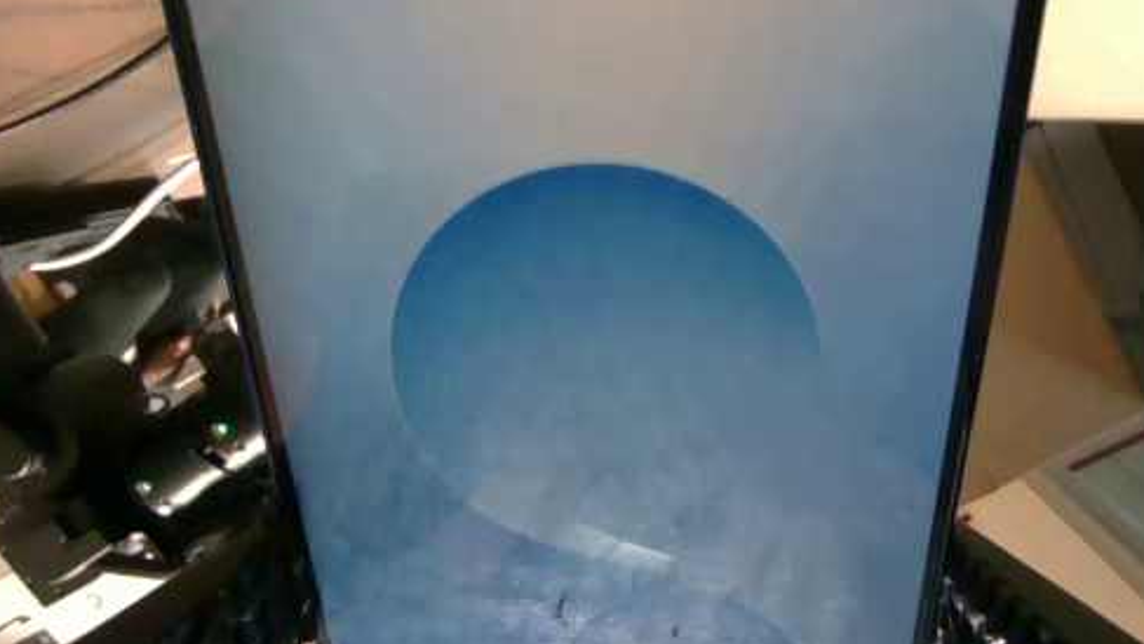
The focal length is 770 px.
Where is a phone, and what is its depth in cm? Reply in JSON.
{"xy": [609, 99], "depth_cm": 7.1}
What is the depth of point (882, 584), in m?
0.088
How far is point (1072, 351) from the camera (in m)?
0.916
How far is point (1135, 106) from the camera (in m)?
0.660
